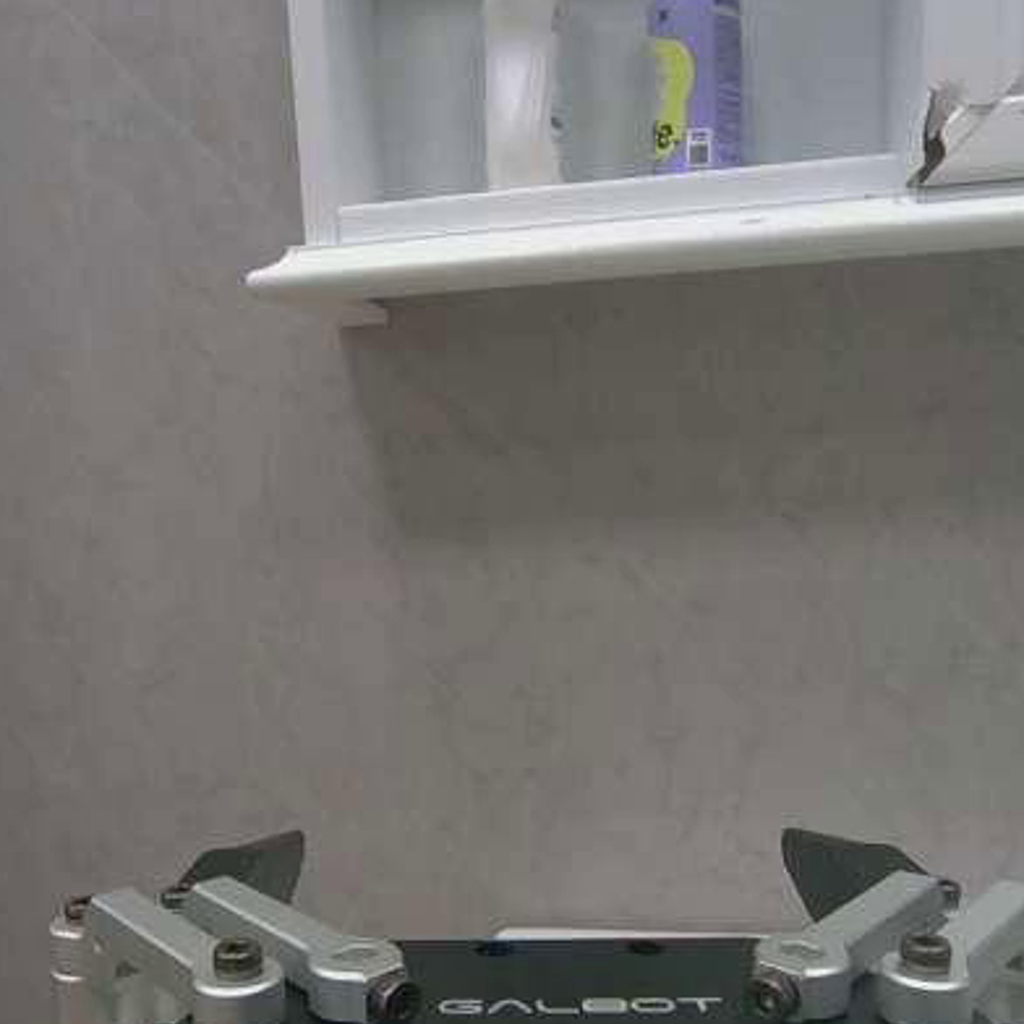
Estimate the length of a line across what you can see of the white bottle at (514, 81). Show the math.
Physical size ≈ 3.2 cm
Edge pixels: (485, 82), (553, 81)
Apparent size = √((553 − 485)² + (82 − 81)²) = 68 px
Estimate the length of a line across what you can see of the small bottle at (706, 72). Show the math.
Physical size ≈ 4.0 cm
Edge pixels: (657, 74), (741, 72)
Apparent size = √((741 − 657)² + (74 − 72)²) = 84 px
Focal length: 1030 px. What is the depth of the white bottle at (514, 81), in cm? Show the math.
Depth = focal length × physical size ÷ apparent size = 1030 × 3.2 ÷ 68 = 48.5 cm
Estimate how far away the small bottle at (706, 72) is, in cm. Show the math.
Depth = focal length × physical size ÷ apparent size = 1030 × 4.0 ÷ 84 = 49.0 cm
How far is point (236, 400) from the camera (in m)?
0.597
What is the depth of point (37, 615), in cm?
64.3
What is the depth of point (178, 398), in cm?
60.4
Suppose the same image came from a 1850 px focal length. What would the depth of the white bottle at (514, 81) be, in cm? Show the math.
Depth = focal length × physical size ÷ apparent size = 1850 × 3.2 ÷ 68 = 87.1 cm
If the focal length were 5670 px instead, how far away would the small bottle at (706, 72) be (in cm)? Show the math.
Depth = focal length × physical size ÷ apparent size = 5670 × 4.0 ÷ 84 = 270.0 cm
